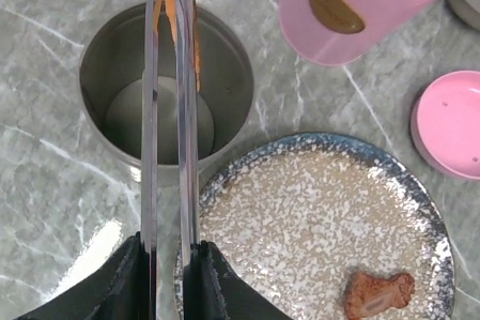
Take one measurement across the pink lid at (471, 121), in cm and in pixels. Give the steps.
Actual size ≈ 10.8 cm
Opposite edges: (471, 72), (471, 179)
Apparent size = 179 - 72 = 107 px
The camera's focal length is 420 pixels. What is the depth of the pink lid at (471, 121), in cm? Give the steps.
Distance from the camera = focal length × actual size / apparent size = 420 × 10.8 / 107 = 42.4 cm
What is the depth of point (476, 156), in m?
0.419
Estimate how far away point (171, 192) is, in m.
0.398
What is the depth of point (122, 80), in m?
0.360
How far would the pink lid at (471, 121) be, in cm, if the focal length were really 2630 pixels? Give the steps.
Distance from the camera = focal length × actual size / apparent size = 2630 × 10.8 / 107 = 265.5 cm
